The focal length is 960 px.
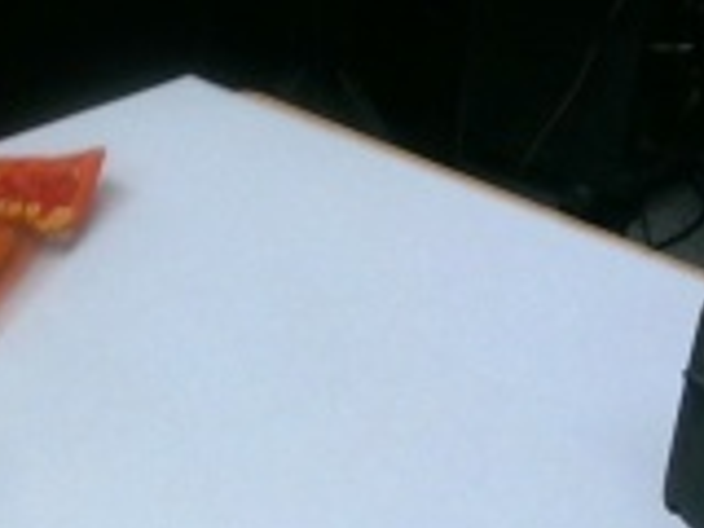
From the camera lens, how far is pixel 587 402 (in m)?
0.442

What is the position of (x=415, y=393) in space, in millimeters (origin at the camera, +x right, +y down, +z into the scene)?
(27, 59, 441)

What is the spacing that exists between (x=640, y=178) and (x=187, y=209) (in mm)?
1414

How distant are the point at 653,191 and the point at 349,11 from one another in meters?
0.674

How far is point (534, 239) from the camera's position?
0.563 meters

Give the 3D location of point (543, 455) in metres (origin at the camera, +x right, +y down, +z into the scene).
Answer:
(0.077, 0.080, 0.411)

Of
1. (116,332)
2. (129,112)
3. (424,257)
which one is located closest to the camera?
(116,332)

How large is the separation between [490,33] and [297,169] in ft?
3.588

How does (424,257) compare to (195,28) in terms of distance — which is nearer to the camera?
(424,257)

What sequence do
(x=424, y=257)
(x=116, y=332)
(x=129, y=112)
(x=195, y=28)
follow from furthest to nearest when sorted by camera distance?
(x=195, y=28) → (x=129, y=112) → (x=424, y=257) → (x=116, y=332)

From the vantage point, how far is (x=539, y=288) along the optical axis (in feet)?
1.709

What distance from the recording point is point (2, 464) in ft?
1.271

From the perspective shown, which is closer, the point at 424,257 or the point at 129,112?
the point at 424,257

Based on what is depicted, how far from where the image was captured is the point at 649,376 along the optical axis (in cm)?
46.0

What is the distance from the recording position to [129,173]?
626mm

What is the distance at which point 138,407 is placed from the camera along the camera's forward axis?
0.425 m

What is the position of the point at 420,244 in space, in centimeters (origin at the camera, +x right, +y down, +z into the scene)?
(3.6, -1.1, 55.7)

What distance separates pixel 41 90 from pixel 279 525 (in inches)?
45.16

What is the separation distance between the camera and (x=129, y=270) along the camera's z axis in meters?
0.523

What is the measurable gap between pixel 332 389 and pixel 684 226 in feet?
5.167

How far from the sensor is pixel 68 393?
42.9cm

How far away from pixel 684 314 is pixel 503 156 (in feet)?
4.267

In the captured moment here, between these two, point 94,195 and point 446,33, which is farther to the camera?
point 446,33
